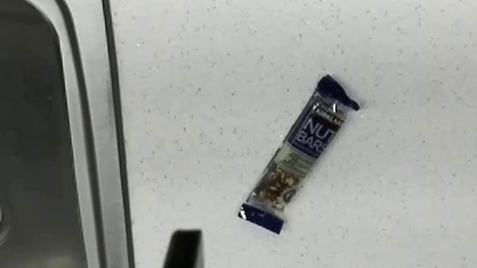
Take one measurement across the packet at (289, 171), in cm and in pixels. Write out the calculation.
Actual size: about 16.4 cm
Edge pixels: (256, 224), (343, 87)
Apparent size = sqrt((343 - 256)^2 + (224 - 87)^2) = 162 px
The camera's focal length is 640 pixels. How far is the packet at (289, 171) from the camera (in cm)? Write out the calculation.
Distance from the camera = focal length * actual size / apparent size = 640 * 16.4 / 162 = 64.8 cm
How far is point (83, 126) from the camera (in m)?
0.604
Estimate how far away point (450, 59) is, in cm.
58.4
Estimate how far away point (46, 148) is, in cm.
75.1
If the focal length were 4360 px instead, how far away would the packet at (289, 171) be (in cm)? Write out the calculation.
Distance from the camera = focal length * actual size / apparent size = 4360 * 16.4 / 162 = 441.4 cm
